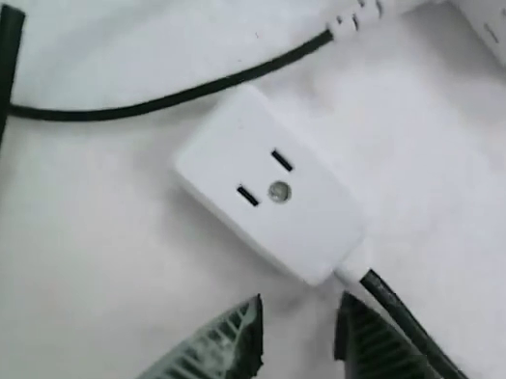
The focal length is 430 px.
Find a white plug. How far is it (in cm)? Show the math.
Location: (245, 166)
Opposite edges: (204, 124), (348, 255)
Size in the image = √((348 - 204)² + (255 - 124)²) = 195 px
True size ≈ 5.0 cm
Depth = focal length × true size / size in the image = 430 × 5.0 / 195 = 11.0 cm
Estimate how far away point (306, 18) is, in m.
0.14
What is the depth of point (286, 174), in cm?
11.1
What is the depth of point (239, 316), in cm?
11.5
